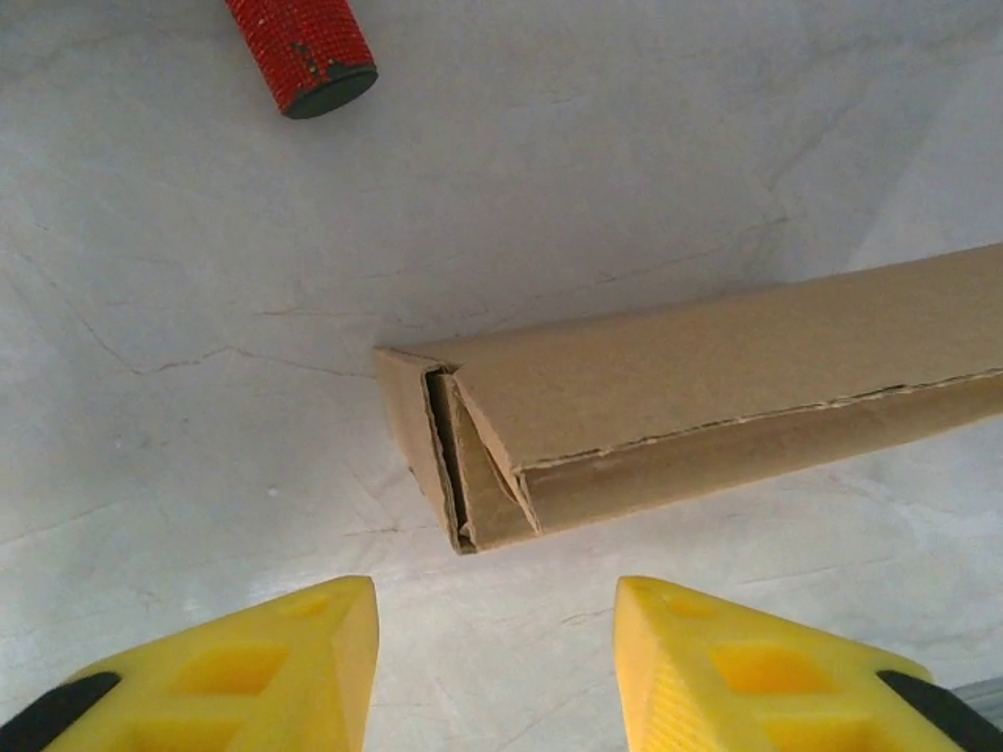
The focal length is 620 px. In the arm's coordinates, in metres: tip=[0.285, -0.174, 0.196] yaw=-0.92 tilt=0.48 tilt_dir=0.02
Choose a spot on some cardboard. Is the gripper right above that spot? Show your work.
Cardboard: pixel (544, 430)
Going straight down, the gripper lands at: (442, 531)
Offset right in the picture ≈ 0.010 m
Offset up in the picture ≈ 0.026 m
Picture right, in the arm's axes = (cos(yaw), sin(yaw)) = (cos(-0.92), sin(-0.92)) = (0.606, -0.796)
Picture up, in the arm's axes = (-sin(yaw), cos(yaw)) = (0.796, 0.606)
Move = offset right * picture right + offset up * picture up = 0.010 * (0.606, -0.796) + 0.026 * (0.796, 0.606) = (0.027, 0.008) m
Goal = tip + move = (0.285, -0.174) + (0.027, 0.008) = (0.312, -0.166) m
Distance to move = sqrt(0.027^2 + 0.008^2) = 0.028 m
Lined up (within 0.02 m)? 0.028 >= 0.02, so no
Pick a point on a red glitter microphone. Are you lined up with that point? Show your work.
Red glitter microphone: pixel (307, 46)
Going straight down, the gripper lands at: (442, 531)
Offset right in the picture ≈ -0.024 m
Offset up in the picture ≈ 0.138 m
Picture right, in the arm's axes = (cos(yaw), sin(yaw)) = (cos(-0.92), sin(-0.92)) = (0.606, -0.796)
Picture up, in the arm's axes = (-sin(yaw), cos(yaw)) = (0.796, 0.606)
Move = offset right * picture right + offset up * picture up = -0.024 * (0.606, -0.796) + 0.138 * (0.796, 0.606) = (0.095, 0.103) m
Goal = tip + move = (0.285, -0.174) + (0.095, 0.103) = (0.380, -0.071) m
Distance to move = sqrt(0.095^2 + 0.103^2) = 0.140 m
Lined up (within 0.02 m)? 0.140 >= 0.02, so no
